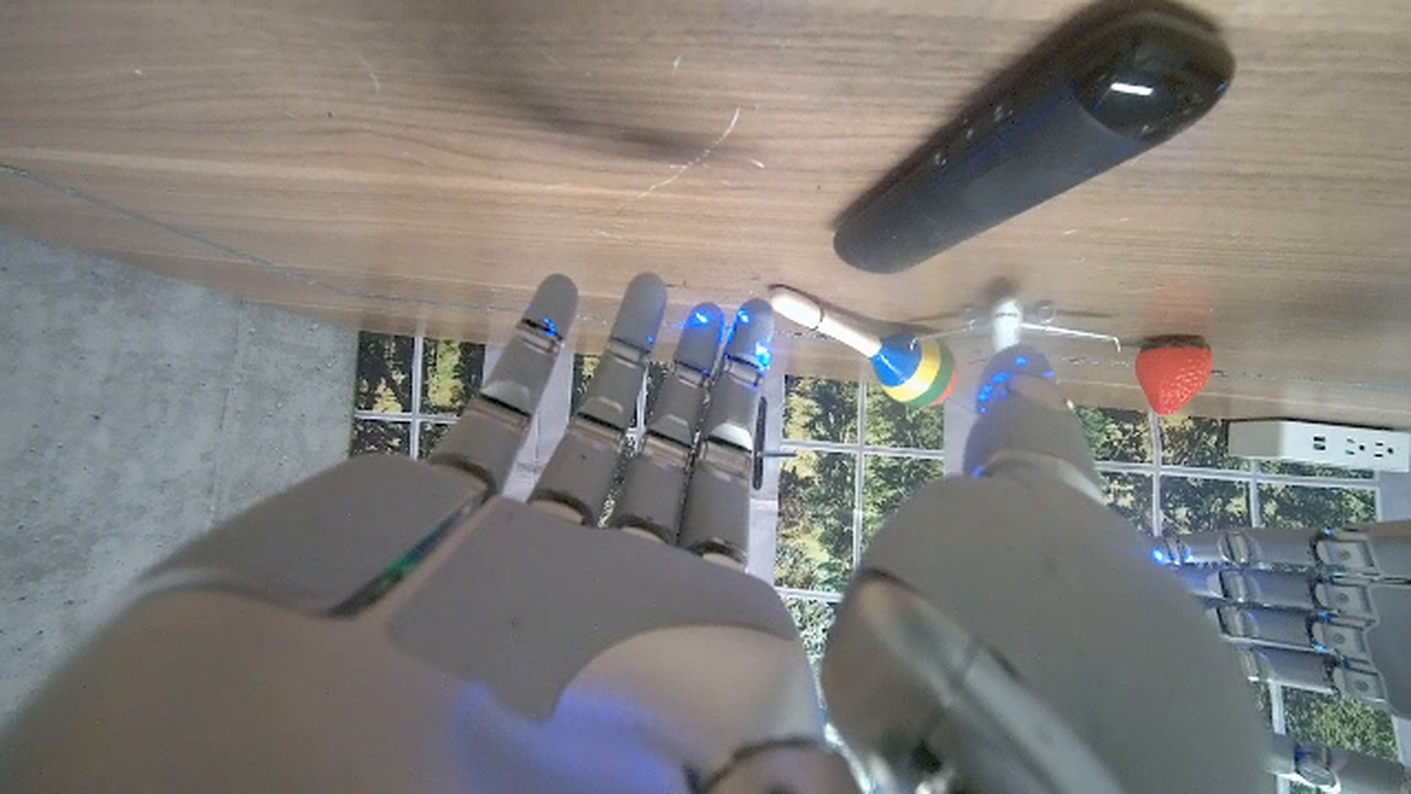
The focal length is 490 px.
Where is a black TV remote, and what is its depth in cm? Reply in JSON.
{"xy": [1134, 80], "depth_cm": 11.5}
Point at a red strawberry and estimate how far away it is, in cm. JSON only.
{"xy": [1173, 360], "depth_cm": 33.5}
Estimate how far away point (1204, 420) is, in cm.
66.1
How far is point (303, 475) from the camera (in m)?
0.742
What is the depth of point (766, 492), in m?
0.713
